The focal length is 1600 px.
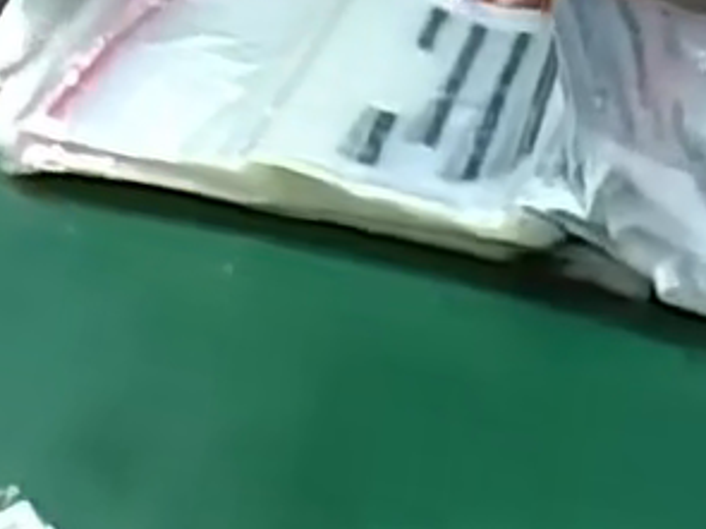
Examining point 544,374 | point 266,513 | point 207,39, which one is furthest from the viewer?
point 207,39

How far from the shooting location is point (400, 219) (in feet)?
2.742

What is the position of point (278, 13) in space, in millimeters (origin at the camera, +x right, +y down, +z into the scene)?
(-47, -157, 996)

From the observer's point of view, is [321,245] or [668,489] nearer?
[668,489]

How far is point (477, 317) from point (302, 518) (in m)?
0.183

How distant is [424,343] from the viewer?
77.8cm

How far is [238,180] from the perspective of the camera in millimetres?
854

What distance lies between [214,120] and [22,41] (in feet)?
0.581

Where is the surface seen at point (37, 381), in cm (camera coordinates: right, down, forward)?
(-14.6, 5.4, 74.3)

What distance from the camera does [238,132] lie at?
870 millimetres

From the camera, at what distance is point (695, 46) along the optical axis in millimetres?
966

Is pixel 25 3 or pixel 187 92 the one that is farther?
pixel 25 3

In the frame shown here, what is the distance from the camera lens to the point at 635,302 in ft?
2.708

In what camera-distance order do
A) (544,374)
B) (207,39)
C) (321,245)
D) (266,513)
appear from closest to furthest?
(266,513) < (544,374) < (321,245) < (207,39)

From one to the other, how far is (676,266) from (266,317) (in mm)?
204

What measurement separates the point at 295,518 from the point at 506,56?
0.423m

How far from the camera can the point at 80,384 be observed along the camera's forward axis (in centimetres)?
74.0

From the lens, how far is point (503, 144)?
899 millimetres

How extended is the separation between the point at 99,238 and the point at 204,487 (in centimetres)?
21.2

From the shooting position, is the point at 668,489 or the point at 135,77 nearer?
the point at 668,489

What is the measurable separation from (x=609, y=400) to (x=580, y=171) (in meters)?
0.145

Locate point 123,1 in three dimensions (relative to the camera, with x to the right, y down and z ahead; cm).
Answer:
(-14.8, -16.9, 101.5)

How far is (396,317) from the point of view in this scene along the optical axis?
0.799 metres
